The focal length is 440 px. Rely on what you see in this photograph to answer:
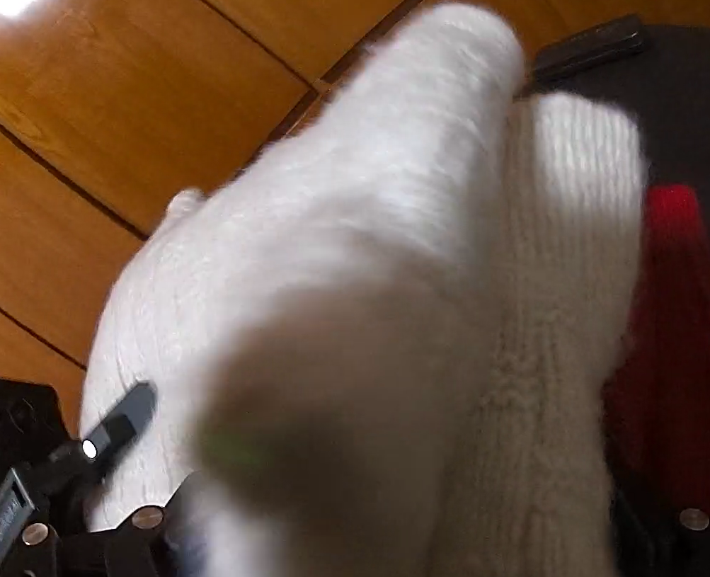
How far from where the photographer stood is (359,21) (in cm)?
53.8

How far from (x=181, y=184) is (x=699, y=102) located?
0.66 metres

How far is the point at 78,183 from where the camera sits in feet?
1.96

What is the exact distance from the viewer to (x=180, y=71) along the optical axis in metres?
0.55

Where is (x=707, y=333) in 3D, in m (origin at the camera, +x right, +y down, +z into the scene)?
(0.145, 0.018, 0.136)

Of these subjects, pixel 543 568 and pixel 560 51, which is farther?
pixel 560 51

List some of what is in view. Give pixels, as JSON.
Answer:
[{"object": "red garment", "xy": [691, 343]}]

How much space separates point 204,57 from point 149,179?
0.20m

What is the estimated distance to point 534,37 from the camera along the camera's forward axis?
55.4cm

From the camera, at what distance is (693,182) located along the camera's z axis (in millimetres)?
192

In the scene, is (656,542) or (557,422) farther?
(557,422)

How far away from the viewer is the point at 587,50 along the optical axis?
1.076ft

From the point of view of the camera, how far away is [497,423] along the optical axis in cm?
9.3

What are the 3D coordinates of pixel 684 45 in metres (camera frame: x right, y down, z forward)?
(0.268, -0.216, 0.248)

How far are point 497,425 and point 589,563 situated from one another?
0.04 meters

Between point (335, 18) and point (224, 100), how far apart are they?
0.655 feet

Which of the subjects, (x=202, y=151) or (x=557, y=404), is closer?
(x=557, y=404)

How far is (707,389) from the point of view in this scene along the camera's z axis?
124 mm
